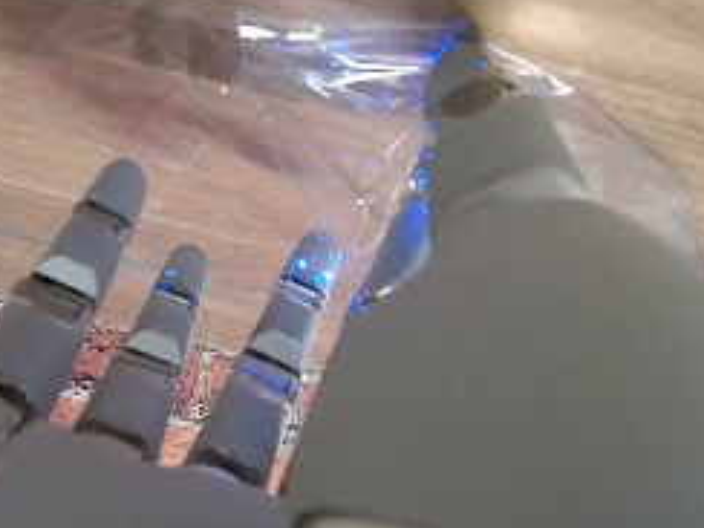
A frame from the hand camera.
Operator: Calculate the distance from the surface at (33,10) to the surface at (633,102). [inches]
Robot: 5.4in
Operator: Checking: how far is the surface at (633,102) from my camera right now in inches?
Robot: Looks like 5.9in.
Operator: Estimate the camera's range to the surface at (431,7). [inches]
Robot: Maybe 5.1in.
Operator: Is it the surface at (108,56) or the surface at (197,200) that's closer to the camera?
Robot: The surface at (108,56), it seems.
Operator: Is the surface at (673,27) more distant from the camera than 7.4in? Write 1 for yes and 0 for no.
Robot: 0
